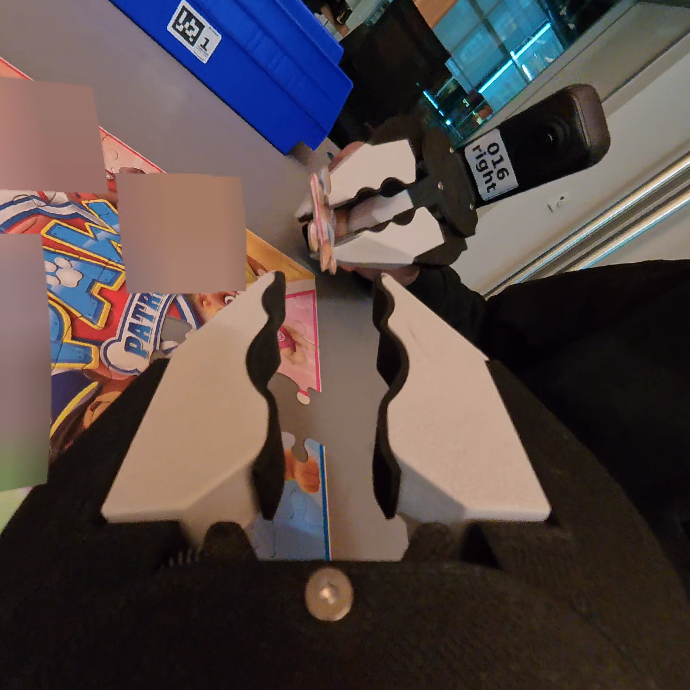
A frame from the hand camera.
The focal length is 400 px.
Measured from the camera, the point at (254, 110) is 39.4 cm away.
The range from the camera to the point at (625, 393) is 30.0 cm.
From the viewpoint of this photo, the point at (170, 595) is 5.2 cm away.
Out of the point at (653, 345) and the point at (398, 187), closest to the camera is the point at (398, 187).
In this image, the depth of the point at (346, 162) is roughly 19.0 cm.
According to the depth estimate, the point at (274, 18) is 33.5 cm from the camera.
